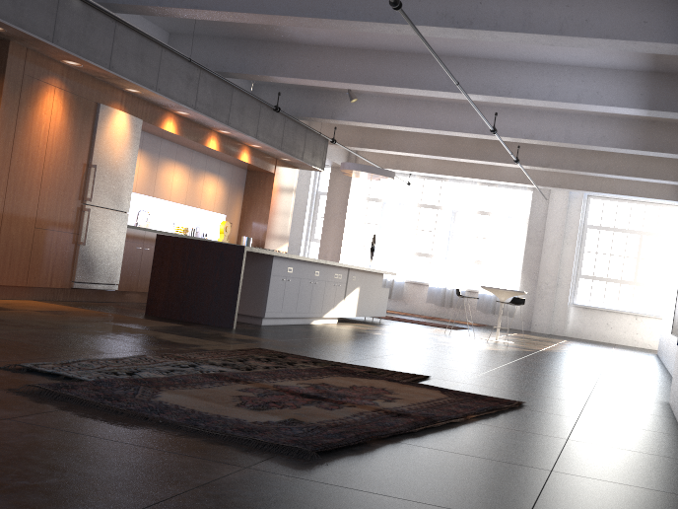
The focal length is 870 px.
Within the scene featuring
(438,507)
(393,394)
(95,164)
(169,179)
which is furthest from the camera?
(169,179)

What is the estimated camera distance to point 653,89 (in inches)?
434

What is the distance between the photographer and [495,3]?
8861mm

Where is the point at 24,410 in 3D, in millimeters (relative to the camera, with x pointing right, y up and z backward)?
(-1393, -698, -4034)

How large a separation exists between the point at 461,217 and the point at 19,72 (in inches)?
597

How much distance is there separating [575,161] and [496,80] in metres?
5.85

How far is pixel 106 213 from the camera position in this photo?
11.4 meters

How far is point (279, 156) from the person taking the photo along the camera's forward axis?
51.8 ft

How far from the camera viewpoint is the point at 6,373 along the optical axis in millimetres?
5006

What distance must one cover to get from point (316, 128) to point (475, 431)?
1430 cm

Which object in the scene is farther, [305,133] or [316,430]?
[305,133]

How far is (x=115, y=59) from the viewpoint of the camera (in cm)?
1043

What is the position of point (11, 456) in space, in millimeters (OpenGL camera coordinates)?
(-1152, -715, -3205)

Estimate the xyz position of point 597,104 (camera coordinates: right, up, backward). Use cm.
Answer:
(339, 198, -1126)

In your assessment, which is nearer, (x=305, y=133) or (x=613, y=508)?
(x=613, y=508)

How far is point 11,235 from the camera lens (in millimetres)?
9903

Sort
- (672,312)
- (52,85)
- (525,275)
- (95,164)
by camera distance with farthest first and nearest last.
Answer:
(525,275) > (672,312) > (95,164) > (52,85)

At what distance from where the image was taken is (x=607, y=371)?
1150cm

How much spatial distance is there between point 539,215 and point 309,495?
66.7 ft

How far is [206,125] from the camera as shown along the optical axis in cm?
1345

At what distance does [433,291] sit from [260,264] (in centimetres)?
1241

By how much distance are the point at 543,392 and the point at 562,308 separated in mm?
15081

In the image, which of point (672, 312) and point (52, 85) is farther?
point (672, 312)
